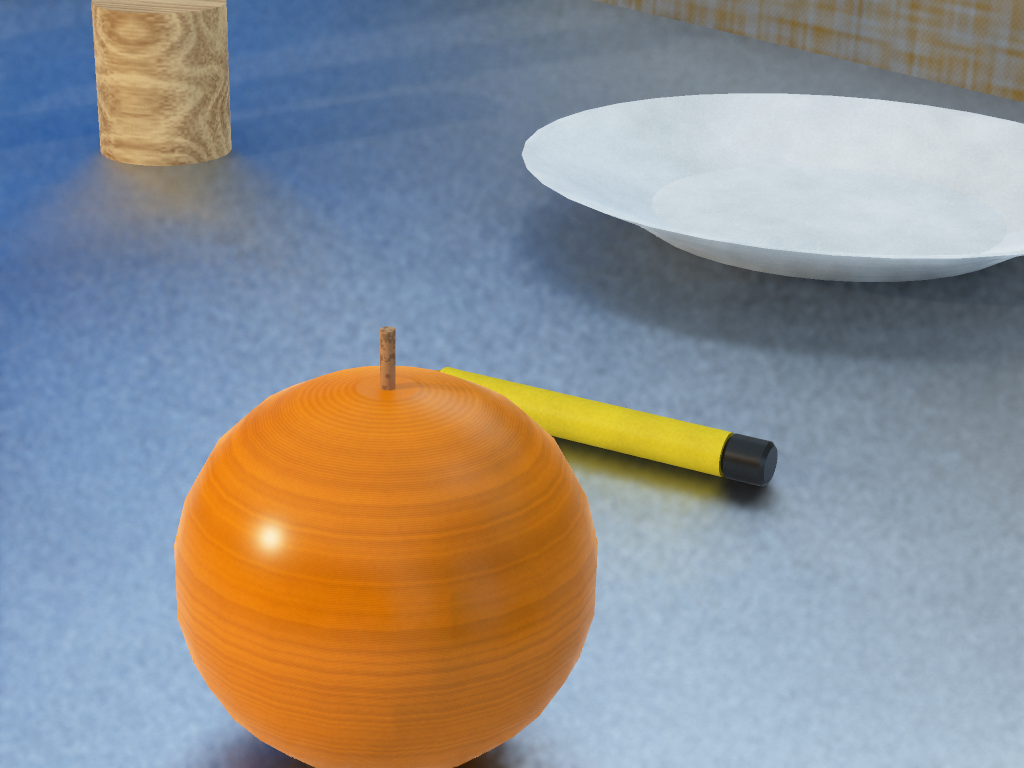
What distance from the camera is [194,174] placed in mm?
646

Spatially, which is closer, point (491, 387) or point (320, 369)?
point (491, 387)

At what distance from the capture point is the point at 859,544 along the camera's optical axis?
383 mm

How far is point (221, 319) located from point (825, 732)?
24.9cm

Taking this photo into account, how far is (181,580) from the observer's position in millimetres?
282

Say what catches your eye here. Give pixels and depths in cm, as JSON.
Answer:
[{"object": "pen", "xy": [639, 432], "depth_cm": 41.6}]

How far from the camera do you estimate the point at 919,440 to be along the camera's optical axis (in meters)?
0.436

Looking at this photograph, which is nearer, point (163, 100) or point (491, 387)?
point (491, 387)

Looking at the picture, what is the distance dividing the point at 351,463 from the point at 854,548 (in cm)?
15.2

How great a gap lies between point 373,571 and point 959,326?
29.9cm

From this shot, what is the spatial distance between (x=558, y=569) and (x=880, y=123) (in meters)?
0.447

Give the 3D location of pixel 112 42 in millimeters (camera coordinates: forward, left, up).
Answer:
(642, 147, 125)

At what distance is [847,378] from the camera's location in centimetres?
47.4

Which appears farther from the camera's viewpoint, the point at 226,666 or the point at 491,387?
the point at 491,387

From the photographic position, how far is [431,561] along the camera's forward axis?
263 mm

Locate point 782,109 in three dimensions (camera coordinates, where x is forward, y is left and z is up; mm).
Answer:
(691, -107, 108)

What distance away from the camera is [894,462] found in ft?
1.389

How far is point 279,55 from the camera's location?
0.848 meters
